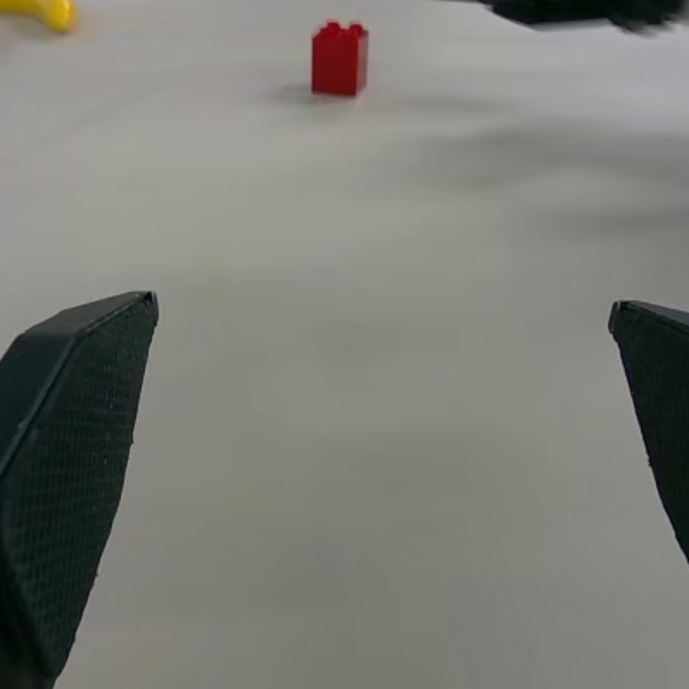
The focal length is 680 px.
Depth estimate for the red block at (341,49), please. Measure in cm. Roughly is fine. 44
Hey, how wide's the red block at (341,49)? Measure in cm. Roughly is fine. 4
